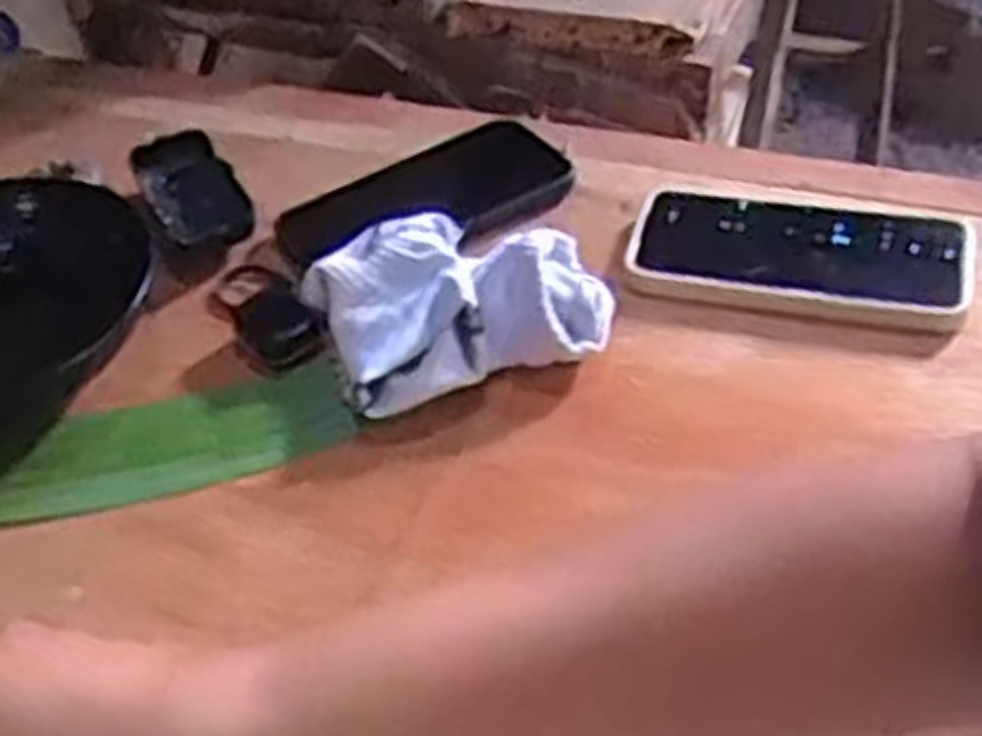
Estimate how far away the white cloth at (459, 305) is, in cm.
67.5
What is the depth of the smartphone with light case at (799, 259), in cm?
69.6
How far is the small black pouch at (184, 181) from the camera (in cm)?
79.0
